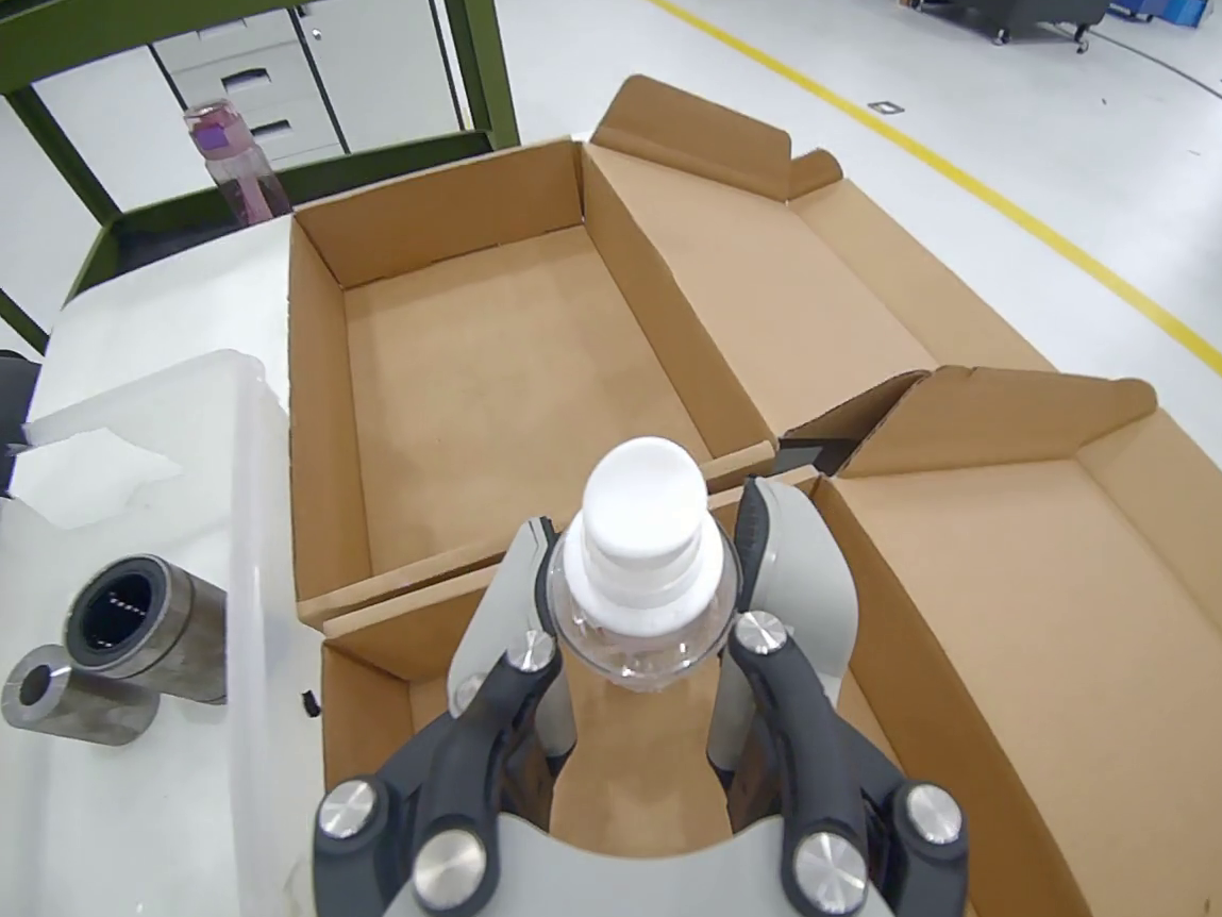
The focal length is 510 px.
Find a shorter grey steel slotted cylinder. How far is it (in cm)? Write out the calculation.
Pixel: (163, 624)
Edge pixels: (139, 684), (173, 564)
Span in pixels = sqrt((173 - 139)**2 + (684 - 564)**2) = 125 px
Actual span ~ 5.1 cm
Depth = focal length * actual span / span in pixels = 510 * 5.1 / 125 = 20.8 cm
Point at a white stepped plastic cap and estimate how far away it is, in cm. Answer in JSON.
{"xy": [645, 547], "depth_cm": 7.7}
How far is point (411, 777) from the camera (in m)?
0.08
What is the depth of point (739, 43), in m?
2.33
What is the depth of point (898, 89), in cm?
206.0
